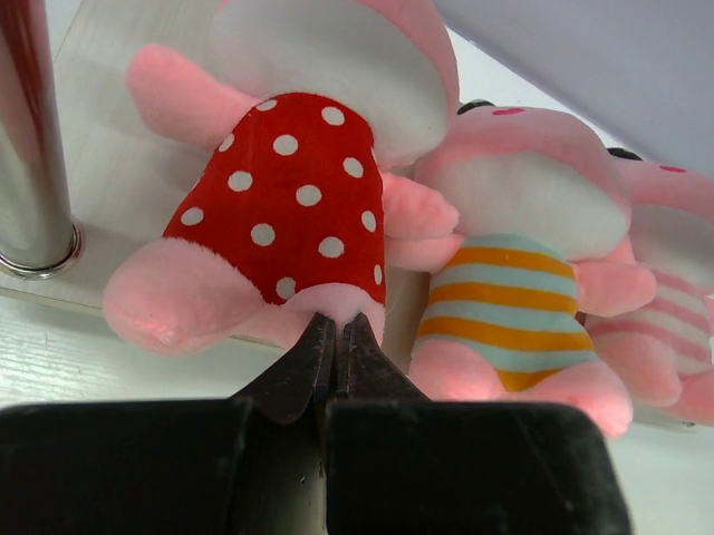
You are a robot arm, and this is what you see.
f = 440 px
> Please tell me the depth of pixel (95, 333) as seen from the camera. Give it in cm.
Depth: 22.0 centimetres.
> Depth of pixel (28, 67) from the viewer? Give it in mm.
Somewhere near 74 millimetres.
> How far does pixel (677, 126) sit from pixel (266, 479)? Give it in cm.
Approximately 67.7 centimetres.
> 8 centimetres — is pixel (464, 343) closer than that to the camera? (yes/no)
no
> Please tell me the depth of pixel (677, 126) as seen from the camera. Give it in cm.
Roughly 54.4 centimetres.
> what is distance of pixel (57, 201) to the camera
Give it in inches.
The depth is 4.6 inches.
